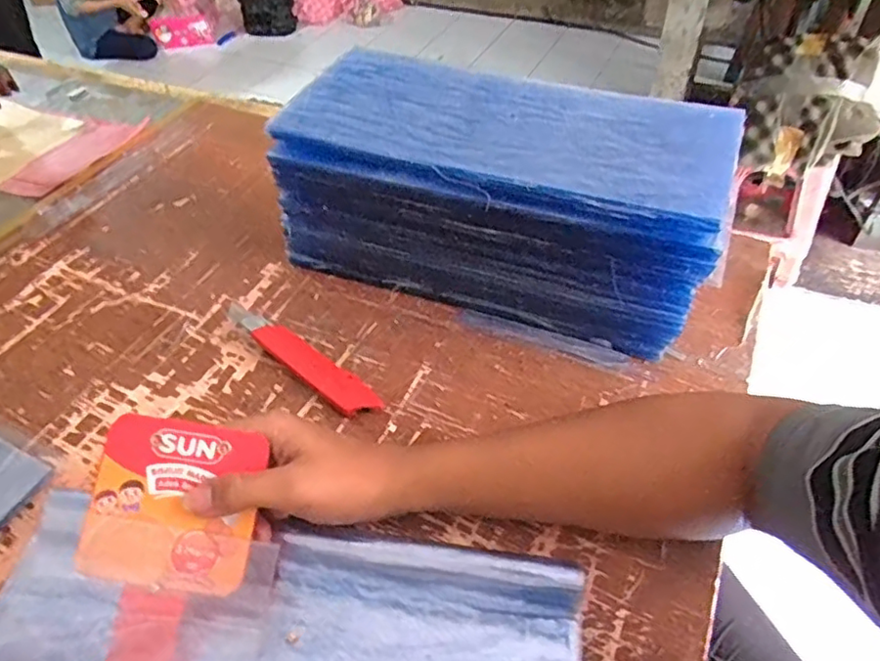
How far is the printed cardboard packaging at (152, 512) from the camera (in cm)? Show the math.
Endpoints: (192, 421), (156, 588)
True span ≈ 10.7 cm
Apparent span = √((192 − 156)² + (588 − 421)²) = 171 px
Focal length ≈ 600 px
Distance from the camera = focal length × true span ÷ apparent span = 600 × 10.7 ÷ 171 = 37.5 cm
